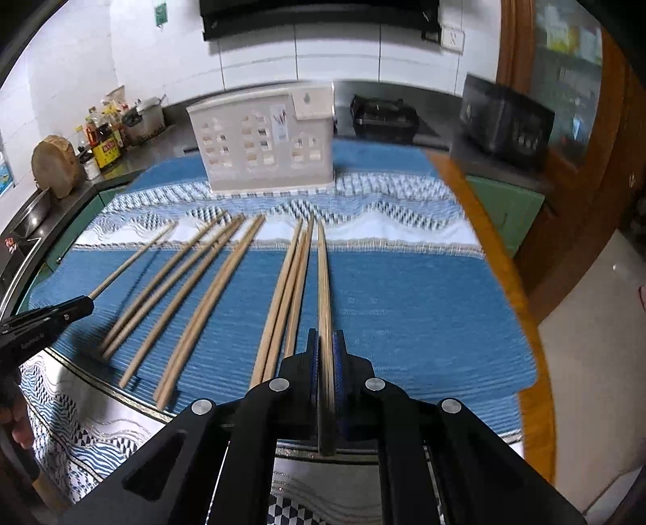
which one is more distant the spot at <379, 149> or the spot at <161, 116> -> spot at <161, 116>
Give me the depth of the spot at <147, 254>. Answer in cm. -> 26.6
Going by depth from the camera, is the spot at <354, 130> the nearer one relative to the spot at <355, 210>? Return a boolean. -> False
